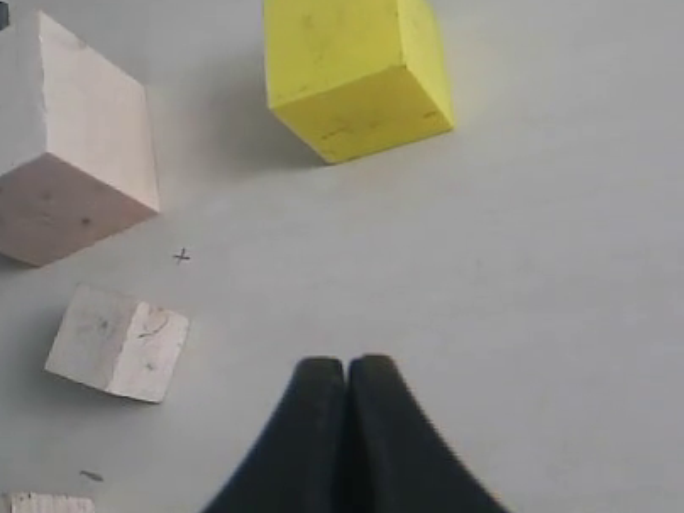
### Which is the more faraway one, the spot at pixel <34, 219> or the spot at pixel <229, 512>?
spot at pixel <34, 219>

### What depth would a depth sensor at the camera report for the spot at pixel <63, 87>? Answer in cm. Digits only.
37.7

### quick q: the spot at pixel <620, 393> farther from cam than the spot at pixel <479, 187>? Answer yes or no.
No.

### Determine the distance from the spot at pixel <620, 393> to the spot at pixel <56, 188>. Answer in cm. Digits only.
25.3

### How far do you reckon the spot at pixel <229, 512> is from the spot at pixel <34, 219>? Answer in cm. Digits only.
35.0

